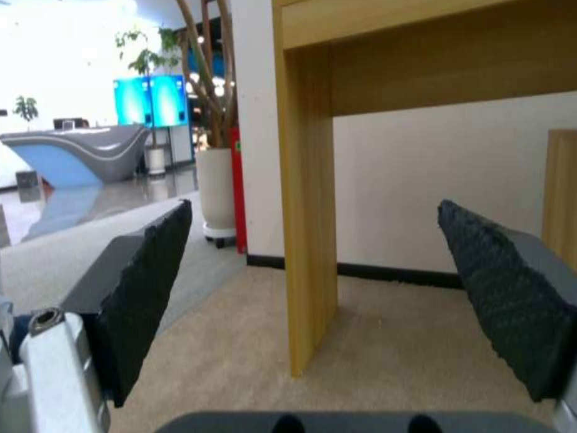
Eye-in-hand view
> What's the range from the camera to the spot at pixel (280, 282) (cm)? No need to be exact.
Approximately 142cm
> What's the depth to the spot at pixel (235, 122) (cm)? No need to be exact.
Approximately 198cm
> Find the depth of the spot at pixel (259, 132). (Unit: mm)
Approximately 1520mm
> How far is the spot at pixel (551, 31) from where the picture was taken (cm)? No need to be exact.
Approximately 74cm
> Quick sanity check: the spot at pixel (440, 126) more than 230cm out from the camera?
No
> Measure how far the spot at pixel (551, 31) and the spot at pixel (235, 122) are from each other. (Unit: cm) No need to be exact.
Approximately 160cm
